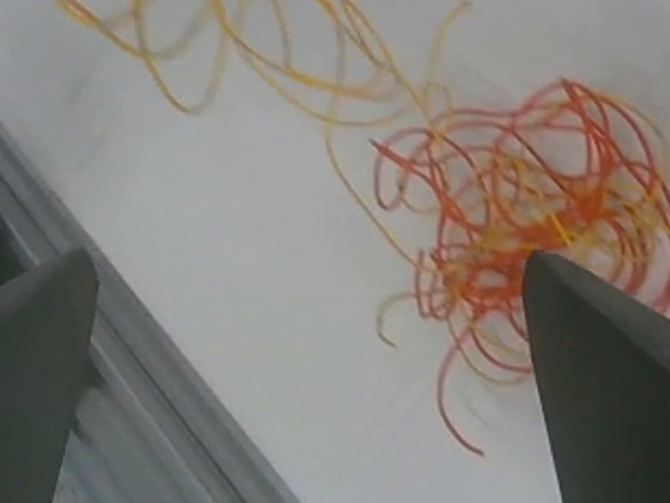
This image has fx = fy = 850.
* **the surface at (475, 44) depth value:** 0.38 m
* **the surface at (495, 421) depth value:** 0.36 m
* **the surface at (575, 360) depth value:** 0.13 m
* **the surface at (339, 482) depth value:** 0.40 m
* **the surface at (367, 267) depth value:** 0.40 m
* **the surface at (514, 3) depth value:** 0.37 m
